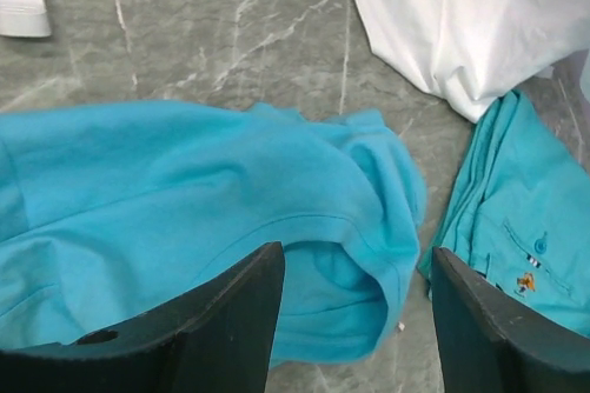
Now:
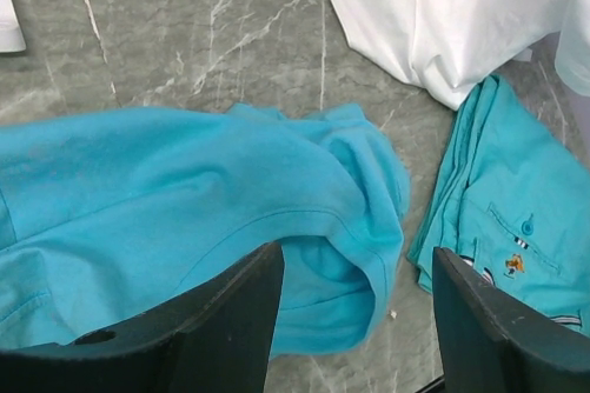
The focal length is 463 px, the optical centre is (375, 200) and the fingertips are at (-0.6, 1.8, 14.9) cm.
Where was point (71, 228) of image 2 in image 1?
[84, 220]
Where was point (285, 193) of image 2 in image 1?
[303, 196]
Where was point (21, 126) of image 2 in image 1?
[40, 112]
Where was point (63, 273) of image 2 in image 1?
[74, 265]
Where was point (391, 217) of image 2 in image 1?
[409, 227]
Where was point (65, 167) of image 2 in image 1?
[82, 157]
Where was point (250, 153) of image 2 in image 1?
[270, 153]
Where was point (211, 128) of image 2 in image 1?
[232, 126]
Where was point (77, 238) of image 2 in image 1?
[90, 230]
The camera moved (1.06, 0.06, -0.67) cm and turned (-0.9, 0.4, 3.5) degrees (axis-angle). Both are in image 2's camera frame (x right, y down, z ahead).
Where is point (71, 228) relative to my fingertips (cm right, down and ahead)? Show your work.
In image 1: (84, 220)
Lens distortion: small, but the shift is too small to rely on once the turn is undone
Estimated depth ≈ 25.7 cm
Right of the camera ≈ -17.1 cm
Down from the camera ≈ 1.6 cm
From the fingertips = (right, down, depth) − fingertips = (-17.1, 1.6, 25.7) − (-0.6, 1.8, 14.9) = (-16.5, -0.2, 10.8) cm
Between the fingers? no
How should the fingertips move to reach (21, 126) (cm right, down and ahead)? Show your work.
In image 1: (40, 112)
Lens distortion: small
Corrected for the turn = (40, 112) rotated by (0.9, -0.4, -3.5) degrees = (29, 125)
Parallax in x = 29 − 21 = 8 px, too small to triangulate
Estimated depth ≈ 25.1 cm
Right of the camera ≈ -19.5 cm
Down from the camera ≈ -4.1 cm
From the fingertips = (right, down, depth) − fingertips = (-19.5, -4.1, 25.1) − (-0.6, 1.8, 14.9) = (-18.9, -5.9, 10.2) cm
Between the fingers? no
